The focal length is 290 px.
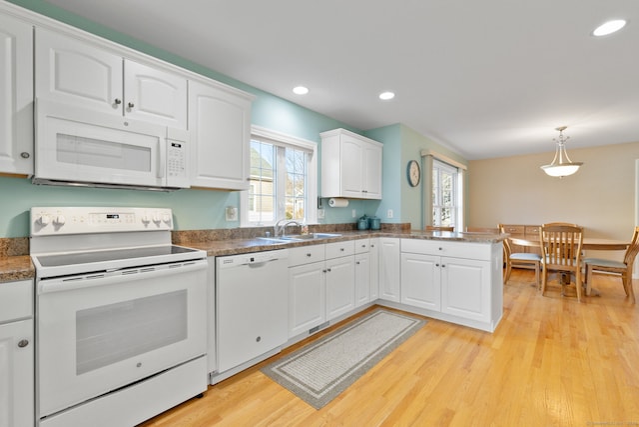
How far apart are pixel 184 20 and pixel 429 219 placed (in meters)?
3.98

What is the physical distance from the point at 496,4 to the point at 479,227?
198 inches

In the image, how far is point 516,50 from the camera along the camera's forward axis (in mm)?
2178

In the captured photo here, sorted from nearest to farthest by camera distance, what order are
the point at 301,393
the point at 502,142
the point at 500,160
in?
1. the point at 301,393
2. the point at 502,142
3. the point at 500,160

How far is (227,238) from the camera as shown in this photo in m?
2.52

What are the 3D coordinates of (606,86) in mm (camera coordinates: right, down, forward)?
(2760, -1219, 2758)

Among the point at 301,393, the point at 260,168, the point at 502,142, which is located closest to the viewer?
the point at 301,393

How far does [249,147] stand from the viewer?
237 cm

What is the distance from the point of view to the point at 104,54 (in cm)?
165

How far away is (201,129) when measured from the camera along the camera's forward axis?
2.07 metres

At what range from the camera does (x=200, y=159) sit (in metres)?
2.07

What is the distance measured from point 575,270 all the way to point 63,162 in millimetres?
5242

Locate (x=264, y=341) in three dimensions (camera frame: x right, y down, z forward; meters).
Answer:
(-0.40, 0.93, 2.08)

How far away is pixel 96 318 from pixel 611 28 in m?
3.50

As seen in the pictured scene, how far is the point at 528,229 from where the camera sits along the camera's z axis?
5703 millimetres

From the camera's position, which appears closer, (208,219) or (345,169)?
(208,219)

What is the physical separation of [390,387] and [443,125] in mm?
3475

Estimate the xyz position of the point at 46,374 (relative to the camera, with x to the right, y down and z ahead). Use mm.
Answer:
(-1183, 696, 1242)

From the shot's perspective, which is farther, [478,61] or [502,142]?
[502,142]

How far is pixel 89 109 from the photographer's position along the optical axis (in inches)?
62.7

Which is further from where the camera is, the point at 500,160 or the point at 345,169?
the point at 500,160

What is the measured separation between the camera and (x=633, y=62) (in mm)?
2316

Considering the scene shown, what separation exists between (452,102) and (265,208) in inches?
93.9
